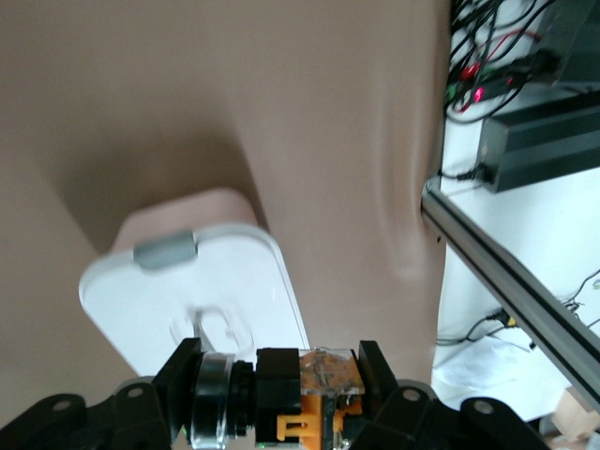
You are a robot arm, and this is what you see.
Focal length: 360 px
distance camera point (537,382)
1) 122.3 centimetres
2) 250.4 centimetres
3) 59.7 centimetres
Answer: 1) 122.3 centimetres
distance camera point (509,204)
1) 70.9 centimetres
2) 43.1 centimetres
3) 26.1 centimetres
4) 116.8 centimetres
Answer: 1) 70.9 centimetres
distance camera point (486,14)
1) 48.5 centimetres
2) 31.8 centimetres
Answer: 1) 48.5 centimetres
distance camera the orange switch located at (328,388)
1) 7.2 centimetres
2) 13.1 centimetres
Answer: 2) 13.1 centimetres
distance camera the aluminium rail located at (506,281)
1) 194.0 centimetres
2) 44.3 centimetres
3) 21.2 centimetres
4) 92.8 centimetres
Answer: 2) 44.3 centimetres
